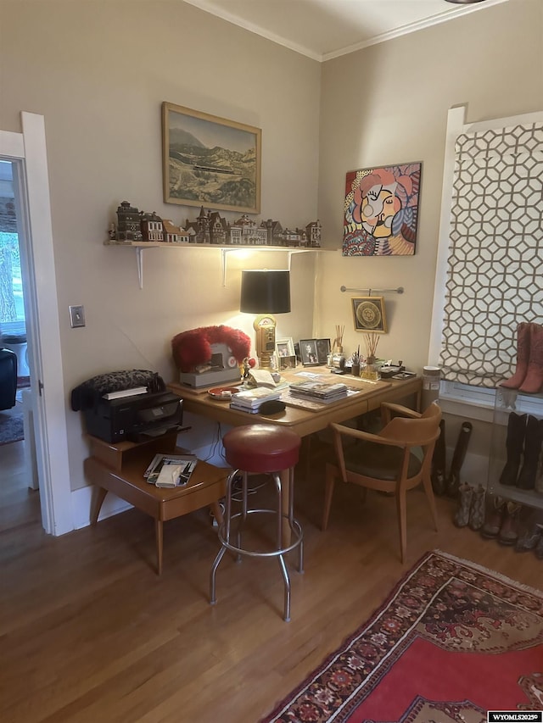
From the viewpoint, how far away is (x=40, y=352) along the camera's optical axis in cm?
246

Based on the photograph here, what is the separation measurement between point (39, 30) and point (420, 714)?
3116 millimetres

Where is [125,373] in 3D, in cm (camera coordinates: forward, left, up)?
(269, 78, -6)

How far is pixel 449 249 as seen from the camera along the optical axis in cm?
310

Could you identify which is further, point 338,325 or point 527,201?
point 338,325

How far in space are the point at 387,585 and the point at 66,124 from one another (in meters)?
2.64

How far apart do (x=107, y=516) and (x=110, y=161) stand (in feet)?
6.35

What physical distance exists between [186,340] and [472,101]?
218 cm

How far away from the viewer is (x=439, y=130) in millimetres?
3086

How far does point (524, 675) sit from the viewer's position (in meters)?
1.79

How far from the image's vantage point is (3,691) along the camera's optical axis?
171 cm

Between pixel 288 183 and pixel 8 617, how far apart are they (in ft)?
9.89

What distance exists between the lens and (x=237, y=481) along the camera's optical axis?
327 cm

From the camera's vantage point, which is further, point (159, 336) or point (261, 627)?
point (159, 336)

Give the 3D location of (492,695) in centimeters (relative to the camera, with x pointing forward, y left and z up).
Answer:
(171, -75, -114)

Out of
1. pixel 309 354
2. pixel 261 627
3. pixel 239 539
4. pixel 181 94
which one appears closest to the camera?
pixel 261 627

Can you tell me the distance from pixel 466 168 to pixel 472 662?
2542mm

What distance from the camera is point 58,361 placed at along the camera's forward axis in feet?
8.29

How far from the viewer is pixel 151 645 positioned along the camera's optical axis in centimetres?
192

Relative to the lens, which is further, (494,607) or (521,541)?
(521,541)

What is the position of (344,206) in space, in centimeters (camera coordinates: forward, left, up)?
(362, -52, 112)

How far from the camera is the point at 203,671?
1796mm

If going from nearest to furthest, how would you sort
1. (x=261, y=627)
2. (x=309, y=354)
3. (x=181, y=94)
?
(x=261, y=627), (x=181, y=94), (x=309, y=354)
